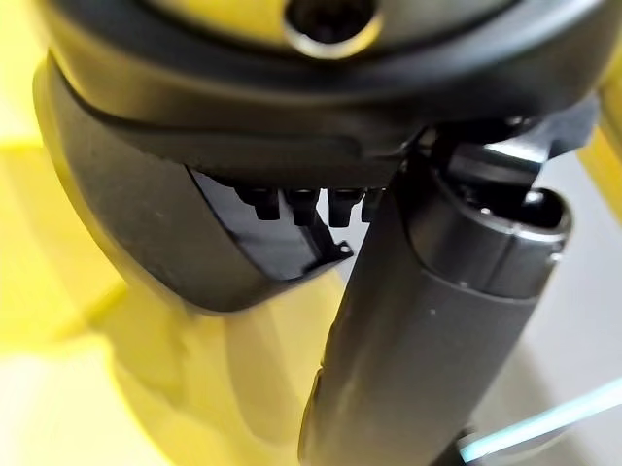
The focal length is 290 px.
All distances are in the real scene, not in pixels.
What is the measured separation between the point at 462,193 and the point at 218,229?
0.300 feet

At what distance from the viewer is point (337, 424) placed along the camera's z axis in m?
0.078

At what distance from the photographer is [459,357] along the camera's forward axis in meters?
0.056

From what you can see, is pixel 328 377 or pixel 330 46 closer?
pixel 330 46

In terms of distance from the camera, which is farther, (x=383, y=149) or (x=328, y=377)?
(x=328, y=377)

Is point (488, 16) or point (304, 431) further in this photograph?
point (304, 431)

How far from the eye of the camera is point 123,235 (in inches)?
4.47

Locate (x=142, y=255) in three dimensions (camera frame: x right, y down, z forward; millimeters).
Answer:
(-73, 4, 117)

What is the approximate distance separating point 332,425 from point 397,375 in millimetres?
30

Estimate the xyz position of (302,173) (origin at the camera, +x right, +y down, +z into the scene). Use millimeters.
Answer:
(-5, -17, 70)

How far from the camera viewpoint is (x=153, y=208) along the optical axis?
0.105 metres

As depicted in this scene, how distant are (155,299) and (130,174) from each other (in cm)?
5.5

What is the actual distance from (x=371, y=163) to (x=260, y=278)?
3.20 inches

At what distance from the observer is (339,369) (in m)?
0.072

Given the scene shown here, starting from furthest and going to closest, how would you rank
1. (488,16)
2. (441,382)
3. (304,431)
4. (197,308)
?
1. (197,308)
2. (304,431)
3. (441,382)
4. (488,16)

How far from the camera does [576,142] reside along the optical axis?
0.052 metres

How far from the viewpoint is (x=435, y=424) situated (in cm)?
6.7

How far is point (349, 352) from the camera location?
68 millimetres

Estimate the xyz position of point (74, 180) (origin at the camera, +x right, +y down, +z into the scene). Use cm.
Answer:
(-9.8, -2.5, 11.5)

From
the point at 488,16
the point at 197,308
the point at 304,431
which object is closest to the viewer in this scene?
the point at 488,16

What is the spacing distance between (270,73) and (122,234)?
4.04 inches

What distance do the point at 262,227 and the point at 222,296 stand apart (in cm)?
3.6

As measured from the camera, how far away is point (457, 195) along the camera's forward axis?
0.048 meters
